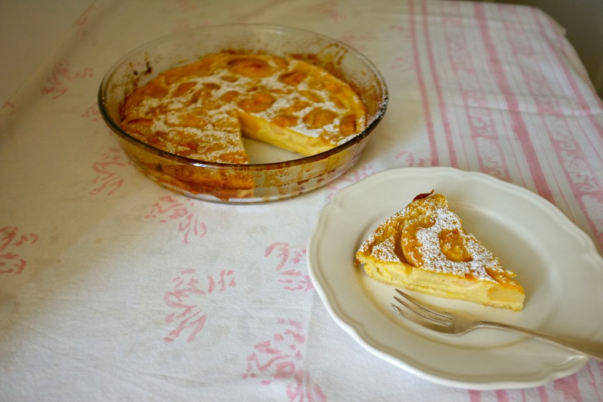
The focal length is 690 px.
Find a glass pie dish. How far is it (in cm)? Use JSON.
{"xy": [264, 159], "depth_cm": 64.3}
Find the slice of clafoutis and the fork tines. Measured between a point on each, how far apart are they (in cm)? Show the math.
Slice of clafoutis: pixel (437, 256), depth ≈ 51.0 cm
Fork tines: pixel (420, 310), depth ≈ 49.4 cm
Offset across the image ≈ 4.1 cm
Depth offset = 51.0 − 49.4 = 1.6 cm
Total distance = √(offset across the image² + depth offset²) = √(4.1² + 1.6²) = 4.4 cm
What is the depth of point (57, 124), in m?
0.66
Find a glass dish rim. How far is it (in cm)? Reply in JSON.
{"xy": [244, 166], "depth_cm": 54.4}
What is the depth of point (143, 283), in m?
0.51
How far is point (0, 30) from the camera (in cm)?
61.3
